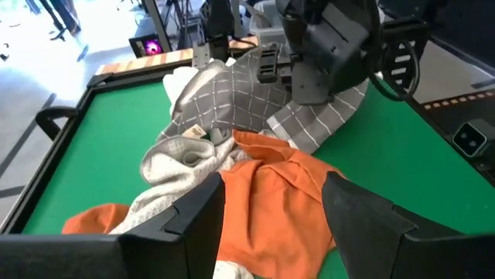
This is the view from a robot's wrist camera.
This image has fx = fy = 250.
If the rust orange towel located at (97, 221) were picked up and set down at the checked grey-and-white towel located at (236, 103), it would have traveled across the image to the right.
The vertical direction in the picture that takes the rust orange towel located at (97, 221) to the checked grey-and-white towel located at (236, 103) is up.
